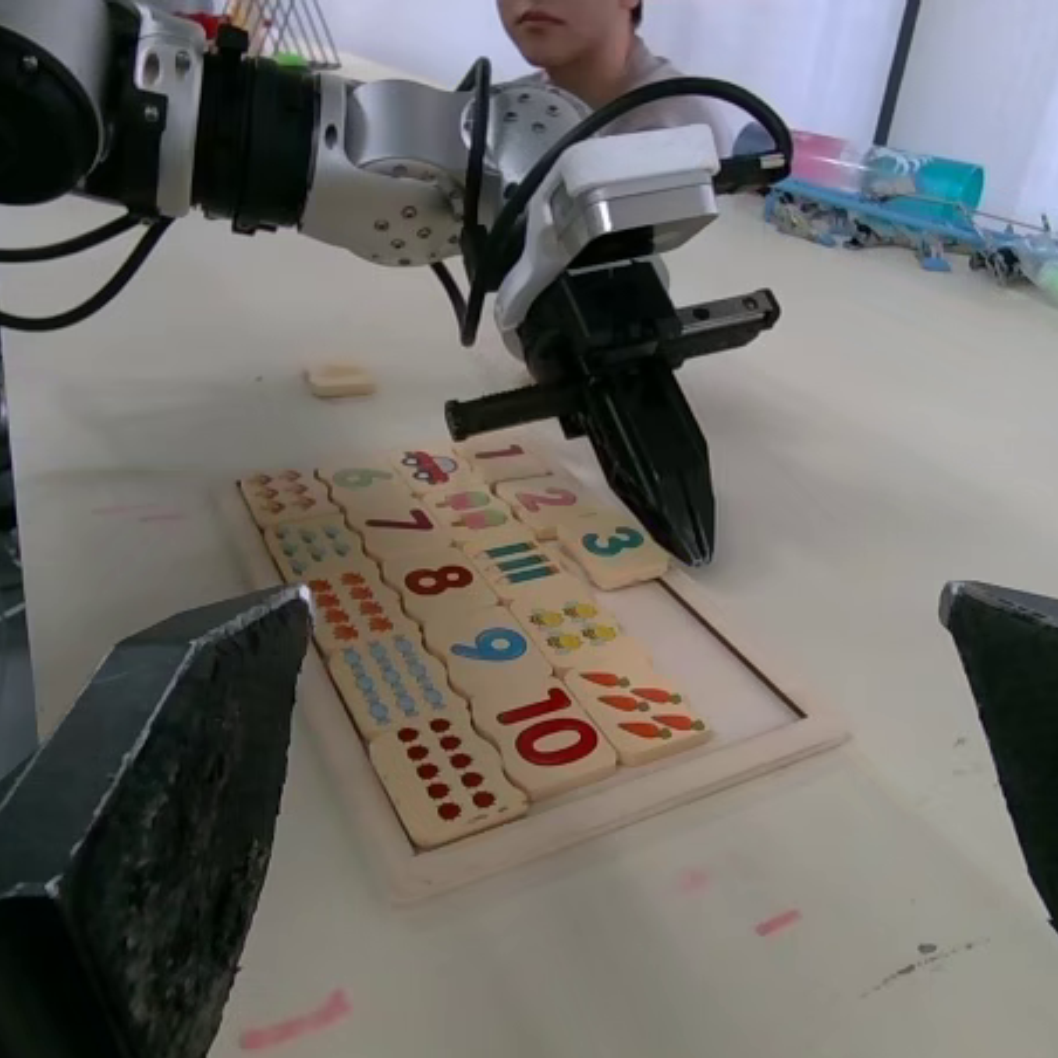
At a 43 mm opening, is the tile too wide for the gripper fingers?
no
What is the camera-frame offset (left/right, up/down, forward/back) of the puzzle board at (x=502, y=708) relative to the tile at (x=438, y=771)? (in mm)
14 mm to the right; 12 mm up; 20 mm forward
